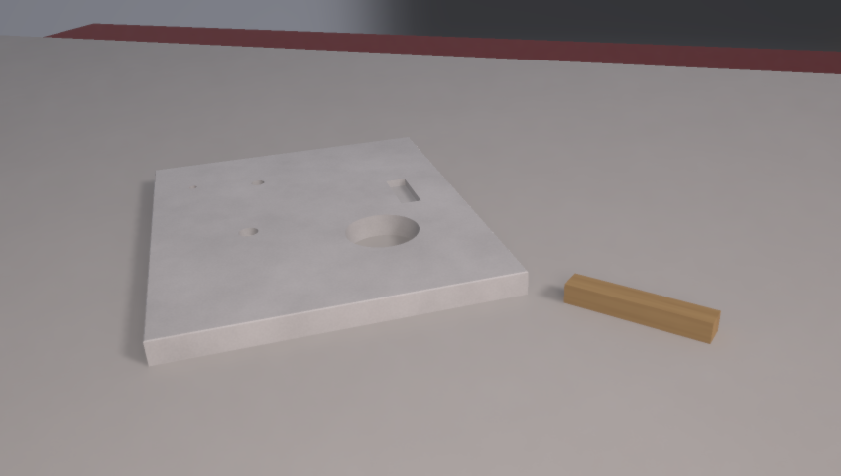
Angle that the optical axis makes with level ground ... 26°
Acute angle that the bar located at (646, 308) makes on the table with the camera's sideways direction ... 34°
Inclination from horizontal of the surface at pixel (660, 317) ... 90°
